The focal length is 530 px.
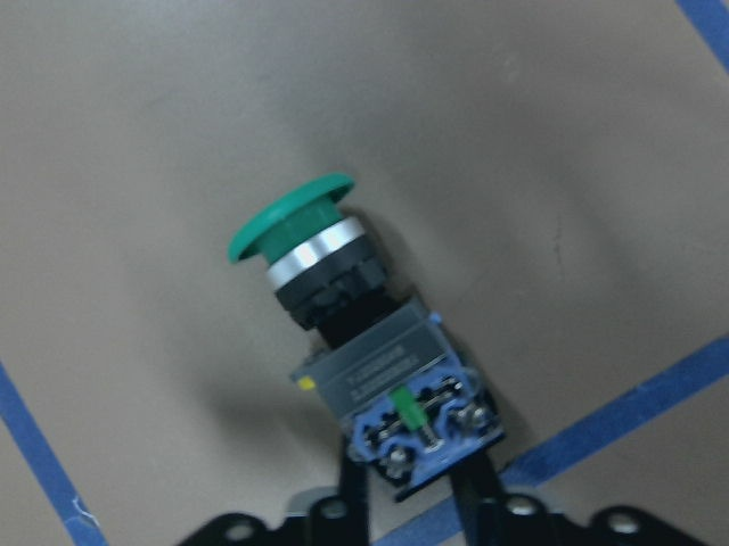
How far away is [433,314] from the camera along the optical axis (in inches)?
6.36

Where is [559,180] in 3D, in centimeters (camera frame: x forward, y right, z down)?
(15.8, 5.7, -2.8)

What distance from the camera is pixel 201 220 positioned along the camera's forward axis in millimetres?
172

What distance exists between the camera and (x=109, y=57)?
0.18 metres

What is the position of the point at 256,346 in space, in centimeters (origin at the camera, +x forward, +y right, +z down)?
(17.0, -3.6, 2.4)

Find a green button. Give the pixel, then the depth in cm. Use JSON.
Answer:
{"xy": [342, 330], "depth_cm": 14.0}

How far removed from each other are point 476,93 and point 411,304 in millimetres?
71

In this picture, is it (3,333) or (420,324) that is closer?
(420,324)

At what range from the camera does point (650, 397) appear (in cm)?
15.5

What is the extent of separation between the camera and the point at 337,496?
4.72 inches

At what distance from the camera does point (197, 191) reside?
172 millimetres

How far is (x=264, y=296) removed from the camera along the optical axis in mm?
168

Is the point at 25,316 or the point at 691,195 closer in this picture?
the point at 691,195

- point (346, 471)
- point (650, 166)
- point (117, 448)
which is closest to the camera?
point (346, 471)

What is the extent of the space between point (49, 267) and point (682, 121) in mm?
207

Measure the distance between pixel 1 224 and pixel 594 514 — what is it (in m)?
0.20

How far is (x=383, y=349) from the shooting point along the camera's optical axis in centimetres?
13.6

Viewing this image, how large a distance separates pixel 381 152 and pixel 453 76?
0.03 m
